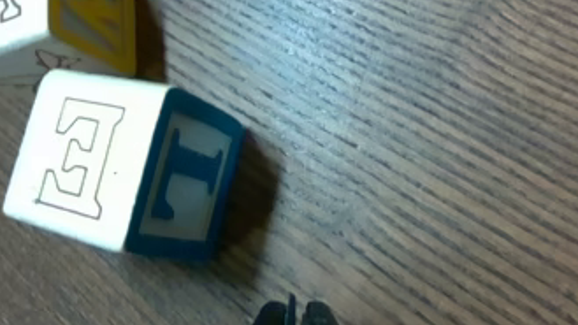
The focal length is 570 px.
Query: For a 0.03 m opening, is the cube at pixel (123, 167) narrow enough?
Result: no
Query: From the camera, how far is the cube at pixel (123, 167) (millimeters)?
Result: About 99 mm from the camera.
